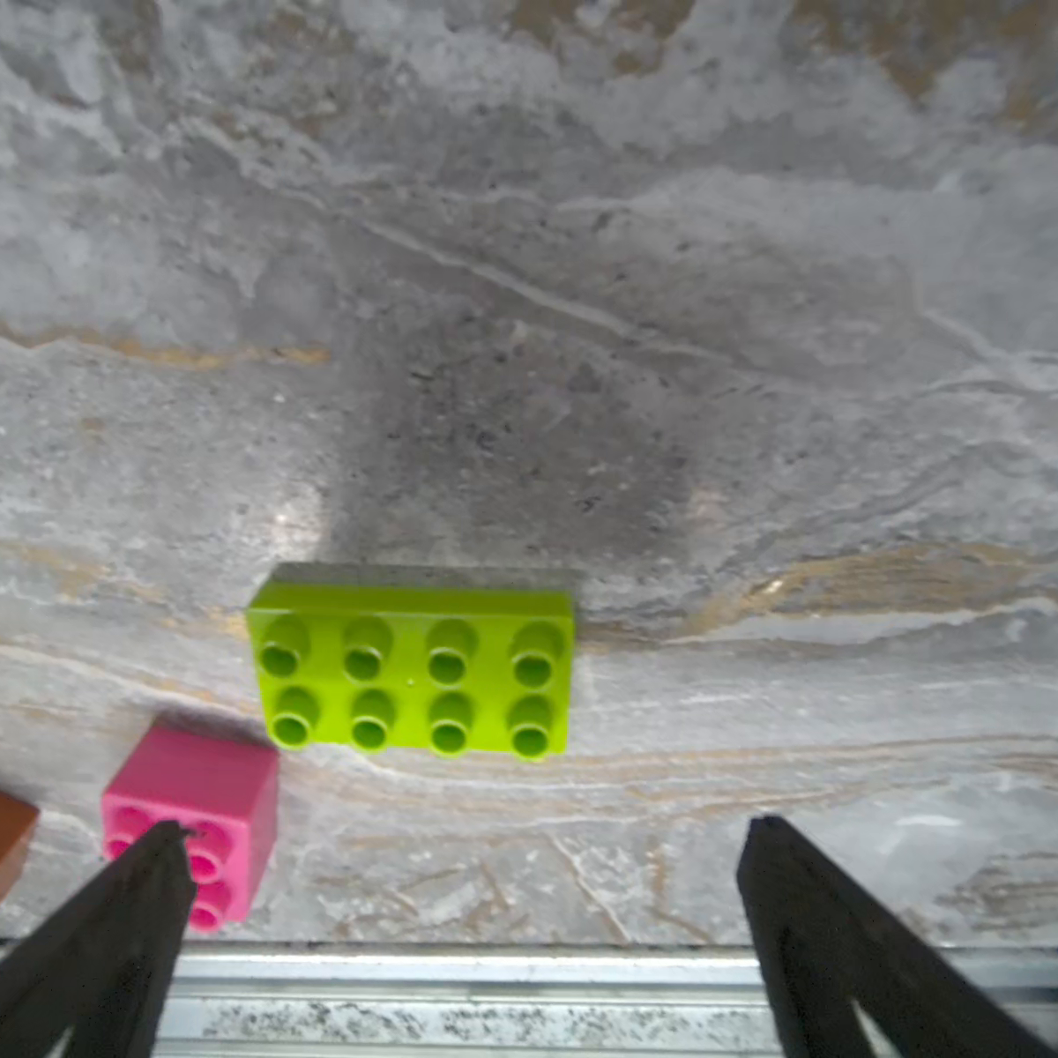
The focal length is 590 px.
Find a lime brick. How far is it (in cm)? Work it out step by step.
Pixel: (385, 666)
Edge pixels: (405, 746), (412, 588)
Span in pixels = sqrt((412 - 405)^2 + (746 - 588)^2) = 158 px
True span ≈ 3.2 cm
Distance from the camera = focal length * true span / span in pixels = 590 * 3.2 / 158 = 11.9 cm
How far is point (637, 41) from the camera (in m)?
0.084
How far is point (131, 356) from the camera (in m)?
0.107
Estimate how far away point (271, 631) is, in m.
0.115
